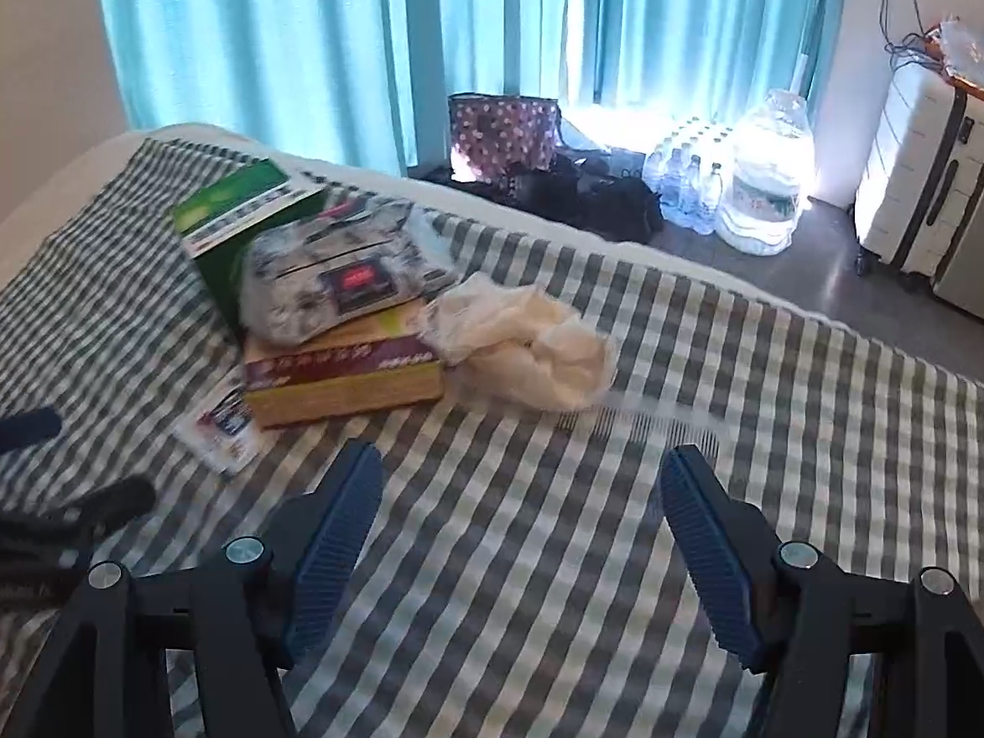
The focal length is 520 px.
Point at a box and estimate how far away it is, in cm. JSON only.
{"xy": [372, 362], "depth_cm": 23.4}
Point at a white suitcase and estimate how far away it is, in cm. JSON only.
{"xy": [931, 146], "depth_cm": 97.9}
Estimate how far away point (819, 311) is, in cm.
118.5
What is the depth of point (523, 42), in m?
1.530
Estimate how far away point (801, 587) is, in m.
0.065
